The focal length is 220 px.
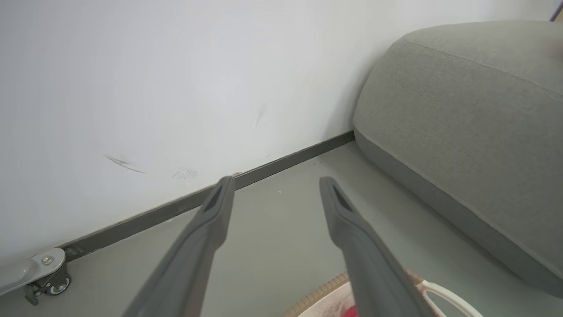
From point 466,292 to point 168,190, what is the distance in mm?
604

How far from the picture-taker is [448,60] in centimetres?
35.6

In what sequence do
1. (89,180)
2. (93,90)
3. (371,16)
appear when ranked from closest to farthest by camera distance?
(93,90) < (89,180) < (371,16)

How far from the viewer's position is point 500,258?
15.26 inches

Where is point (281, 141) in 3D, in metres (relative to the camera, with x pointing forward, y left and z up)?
(0.532, -0.001, 0.029)

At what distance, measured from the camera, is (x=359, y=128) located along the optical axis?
0.56 m

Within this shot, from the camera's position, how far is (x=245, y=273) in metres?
0.40

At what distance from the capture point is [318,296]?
0.800 ft

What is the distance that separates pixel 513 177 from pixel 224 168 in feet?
1.67

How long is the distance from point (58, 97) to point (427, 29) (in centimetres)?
63.6

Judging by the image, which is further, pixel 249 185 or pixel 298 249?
pixel 249 185

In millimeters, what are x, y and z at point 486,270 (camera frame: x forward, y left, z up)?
(414, -415, -237)

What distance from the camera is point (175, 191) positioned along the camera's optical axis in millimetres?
445

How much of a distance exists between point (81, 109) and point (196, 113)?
151 mm

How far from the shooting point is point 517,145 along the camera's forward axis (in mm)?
297

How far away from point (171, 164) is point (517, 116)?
1.835ft

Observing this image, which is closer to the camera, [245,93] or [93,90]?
[93,90]

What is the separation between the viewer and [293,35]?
14.66 inches

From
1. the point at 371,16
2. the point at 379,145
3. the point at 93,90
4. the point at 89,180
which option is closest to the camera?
the point at 93,90

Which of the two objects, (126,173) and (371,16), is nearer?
(126,173)

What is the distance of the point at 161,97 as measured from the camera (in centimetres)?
32.1

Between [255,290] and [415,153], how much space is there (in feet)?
1.33

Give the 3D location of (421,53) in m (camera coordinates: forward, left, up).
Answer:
(0.390, -0.258, 0.185)
